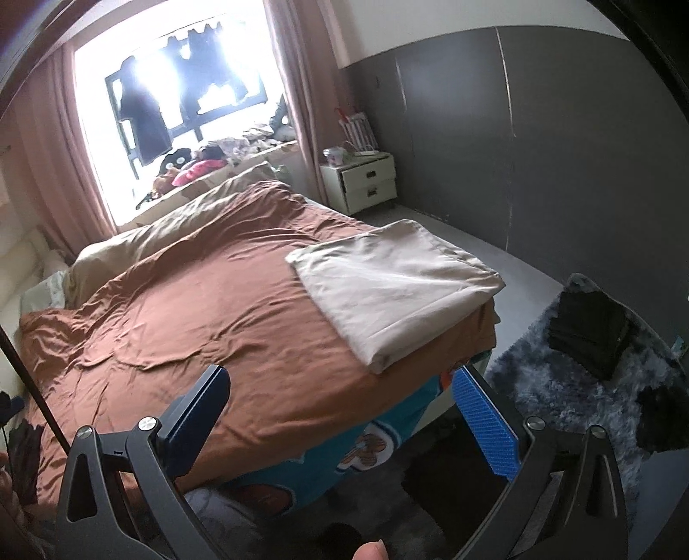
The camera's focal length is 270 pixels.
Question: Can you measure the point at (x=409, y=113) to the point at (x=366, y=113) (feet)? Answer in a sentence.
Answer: The real-world distance between the point at (x=409, y=113) and the point at (x=366, y=113) is approximately 1.3 feet.

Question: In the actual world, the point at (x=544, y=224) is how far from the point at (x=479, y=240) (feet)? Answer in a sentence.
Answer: In the real scene, the point at (x=544, y=224) and the point at (x=479, y=240) are separated by 1.6 feet, point to point.

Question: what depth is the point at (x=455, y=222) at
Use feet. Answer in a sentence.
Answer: The point at (x=455, y=222) is at a depth of 5.3 feet.

